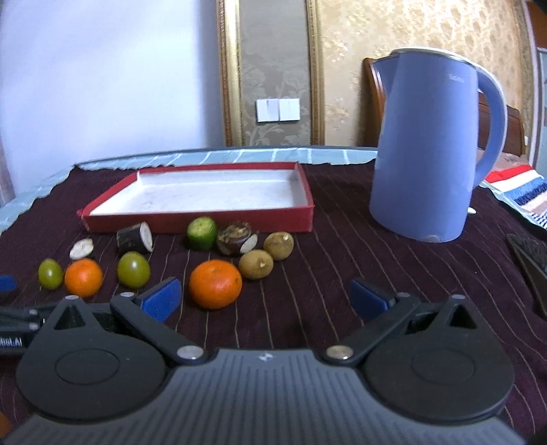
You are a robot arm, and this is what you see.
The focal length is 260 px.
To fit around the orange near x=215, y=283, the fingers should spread 44 millimeters.
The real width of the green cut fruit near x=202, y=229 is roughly 32 millimeters.
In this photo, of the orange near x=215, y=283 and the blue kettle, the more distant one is the blue kettle.
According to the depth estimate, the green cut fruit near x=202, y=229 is 269 millimeters from the camera.
